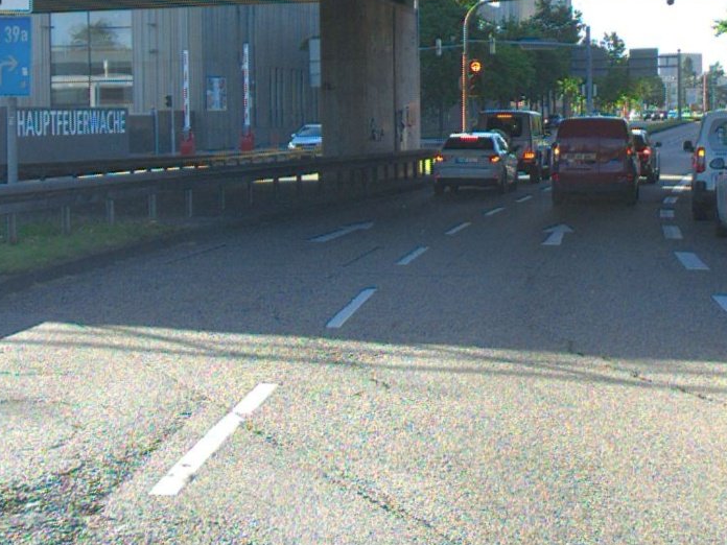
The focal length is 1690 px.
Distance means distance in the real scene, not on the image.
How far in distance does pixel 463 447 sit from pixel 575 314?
529 centimetres

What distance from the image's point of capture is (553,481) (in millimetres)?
7104

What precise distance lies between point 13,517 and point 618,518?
230 cm

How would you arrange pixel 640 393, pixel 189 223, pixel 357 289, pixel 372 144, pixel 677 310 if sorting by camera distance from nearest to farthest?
pixel 640 393
pixel 677 310
pixel 357 289
pixel 189 223
pixel 372 144

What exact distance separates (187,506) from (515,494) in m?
1.30

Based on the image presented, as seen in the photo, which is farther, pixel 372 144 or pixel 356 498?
pixel 372 144

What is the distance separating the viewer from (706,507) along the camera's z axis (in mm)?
6629

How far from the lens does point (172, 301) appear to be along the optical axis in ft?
45.5

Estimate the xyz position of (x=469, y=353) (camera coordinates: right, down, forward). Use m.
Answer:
(0.68, 0.49, 10.86)

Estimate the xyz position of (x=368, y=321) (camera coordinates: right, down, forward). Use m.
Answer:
(0.04, 0.34, 12.55)

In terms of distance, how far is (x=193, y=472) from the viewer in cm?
722

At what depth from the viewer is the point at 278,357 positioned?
1058cm

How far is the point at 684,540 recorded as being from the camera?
20.2 ft

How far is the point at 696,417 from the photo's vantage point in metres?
8.67

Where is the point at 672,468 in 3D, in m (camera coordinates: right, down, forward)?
(1.35, 0.81, 7.39)

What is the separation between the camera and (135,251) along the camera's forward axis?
758 inches

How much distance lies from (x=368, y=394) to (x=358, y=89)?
34.2 m

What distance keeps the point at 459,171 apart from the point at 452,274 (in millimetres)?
23890

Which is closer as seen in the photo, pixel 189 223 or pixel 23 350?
pixel 23 350

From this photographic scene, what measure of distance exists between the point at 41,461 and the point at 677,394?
12.2 feet

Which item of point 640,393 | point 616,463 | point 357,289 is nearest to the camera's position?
point 616,463

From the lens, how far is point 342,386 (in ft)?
31.2
